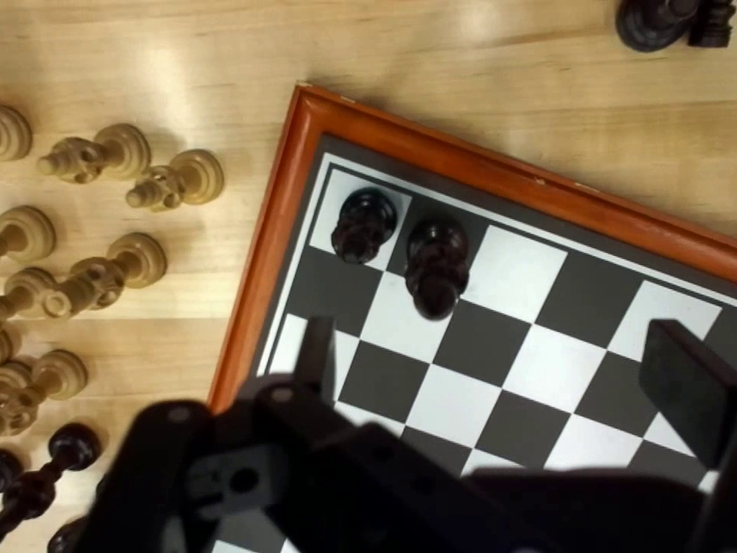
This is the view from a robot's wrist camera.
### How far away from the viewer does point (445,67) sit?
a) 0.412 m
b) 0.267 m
b

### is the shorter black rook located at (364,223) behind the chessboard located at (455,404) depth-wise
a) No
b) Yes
a

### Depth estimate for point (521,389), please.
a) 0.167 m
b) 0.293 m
b

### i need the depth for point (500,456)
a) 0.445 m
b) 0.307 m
b

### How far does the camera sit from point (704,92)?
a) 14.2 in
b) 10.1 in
b

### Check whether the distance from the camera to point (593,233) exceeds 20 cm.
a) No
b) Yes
b

